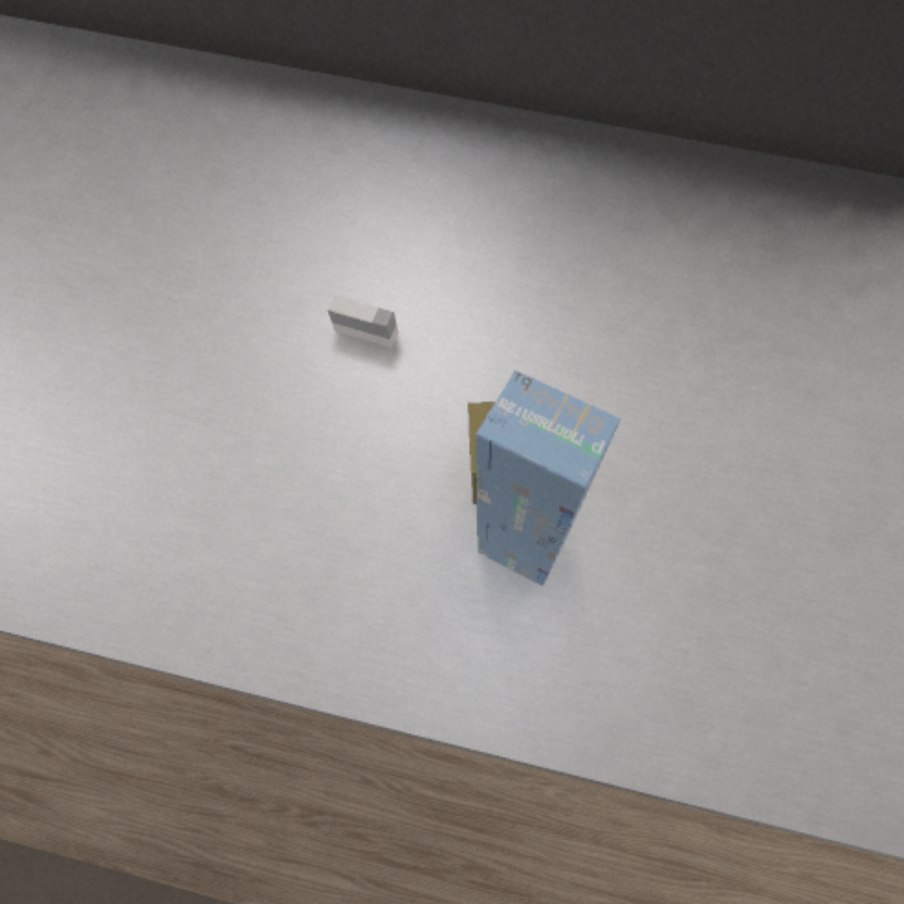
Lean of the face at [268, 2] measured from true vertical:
0 deg
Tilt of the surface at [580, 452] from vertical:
90 deg
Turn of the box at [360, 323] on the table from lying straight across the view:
20 deg
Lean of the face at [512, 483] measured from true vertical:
0 deg
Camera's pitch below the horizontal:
66 deg
